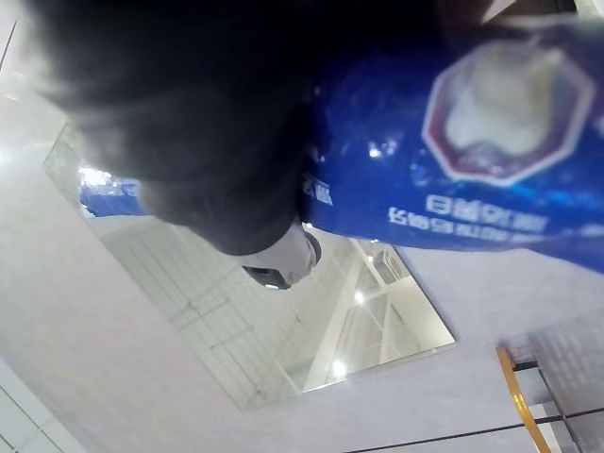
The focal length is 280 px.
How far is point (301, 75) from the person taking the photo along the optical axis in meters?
0.060

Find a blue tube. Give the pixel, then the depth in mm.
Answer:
(472, 188), 59 mm

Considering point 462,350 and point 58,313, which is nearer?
point 462,350

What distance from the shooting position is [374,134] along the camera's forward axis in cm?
6.3

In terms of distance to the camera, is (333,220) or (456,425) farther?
(456,425)

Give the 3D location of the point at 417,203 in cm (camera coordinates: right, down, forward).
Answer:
(2.8, -0.8, 6.5)

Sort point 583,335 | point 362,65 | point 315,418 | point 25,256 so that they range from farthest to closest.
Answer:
1. point 25,256
2. point 315,418
3. point 583,335
4. point 362,65

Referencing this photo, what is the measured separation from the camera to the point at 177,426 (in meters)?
0.883

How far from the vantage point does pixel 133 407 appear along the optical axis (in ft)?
3.056

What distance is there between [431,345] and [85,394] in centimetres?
117.4

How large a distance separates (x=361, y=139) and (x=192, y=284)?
0.686 m

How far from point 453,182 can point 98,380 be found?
1.226 m

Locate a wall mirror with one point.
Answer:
(284, 312)

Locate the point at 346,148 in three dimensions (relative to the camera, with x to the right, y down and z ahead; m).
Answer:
(0.012, -0.021, 0.066)

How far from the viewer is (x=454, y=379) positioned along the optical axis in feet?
1.710

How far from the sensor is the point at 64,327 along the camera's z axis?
0.903m

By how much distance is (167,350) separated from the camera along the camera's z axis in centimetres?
77.3

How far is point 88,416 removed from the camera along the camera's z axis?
1072mm
